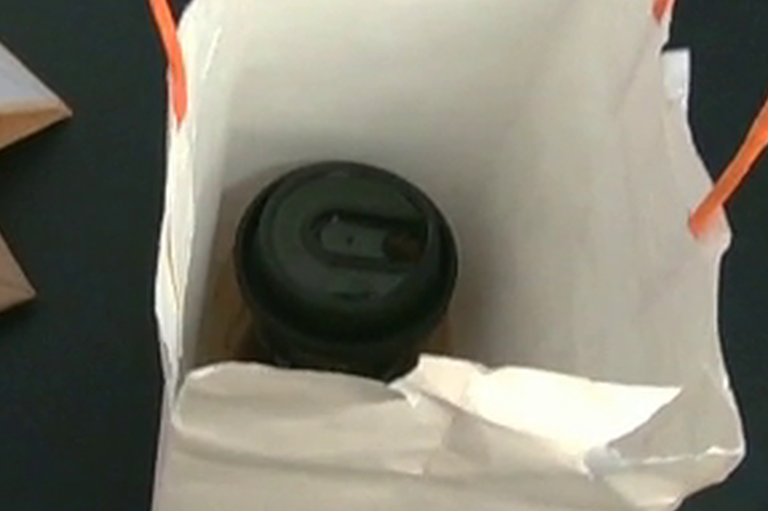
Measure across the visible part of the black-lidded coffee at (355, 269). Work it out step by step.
Actual size ≈ 8.8 cm
Edge pixels: (232, 253), (455, 283)
Size in the image = √((455 - 232)² + (283 - 253)²) = 225 px
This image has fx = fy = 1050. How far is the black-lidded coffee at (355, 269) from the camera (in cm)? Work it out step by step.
Distance from the camera = focal length · actual size / size in the image = 1050 · 8.8 / 225 = 41.1 cm
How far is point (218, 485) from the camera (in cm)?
23.9
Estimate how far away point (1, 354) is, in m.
0.477
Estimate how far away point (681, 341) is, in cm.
24.1
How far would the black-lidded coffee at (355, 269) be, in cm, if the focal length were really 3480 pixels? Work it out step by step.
Distance from the camera = focal length · actual size / size in the image = 3480 · 8.8 / 225 = 136.1 cm
